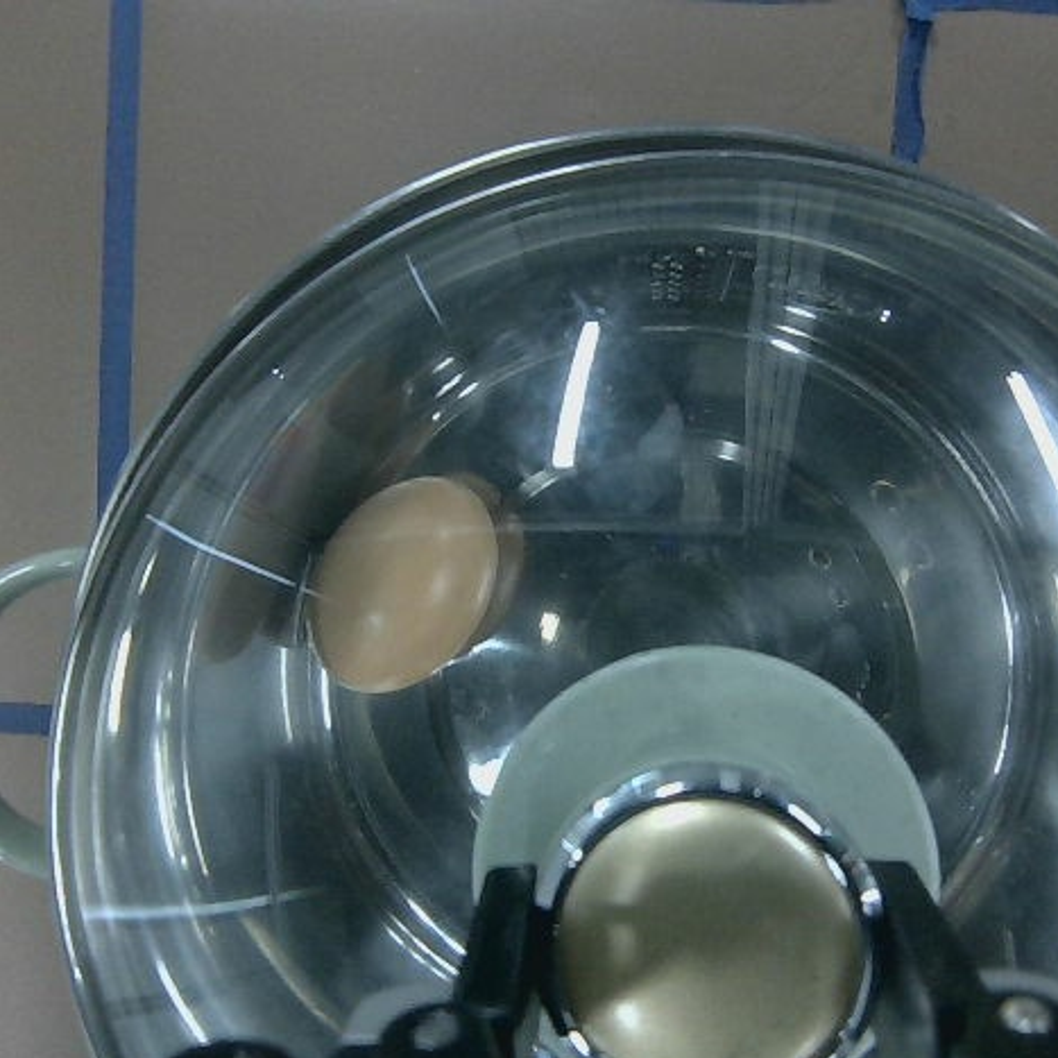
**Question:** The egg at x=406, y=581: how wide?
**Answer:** It measures about 45 millimeters.

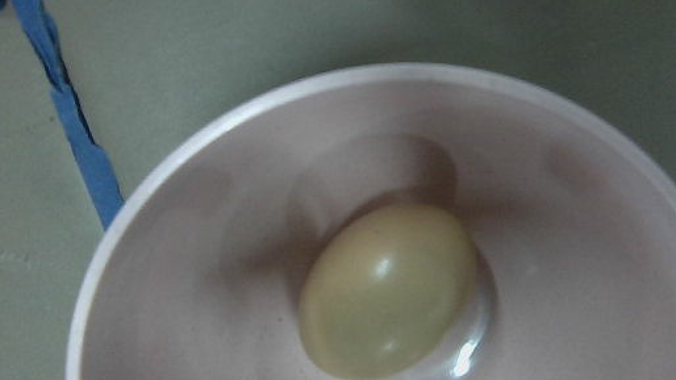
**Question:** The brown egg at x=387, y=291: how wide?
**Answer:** It measures about 56 millimeters.

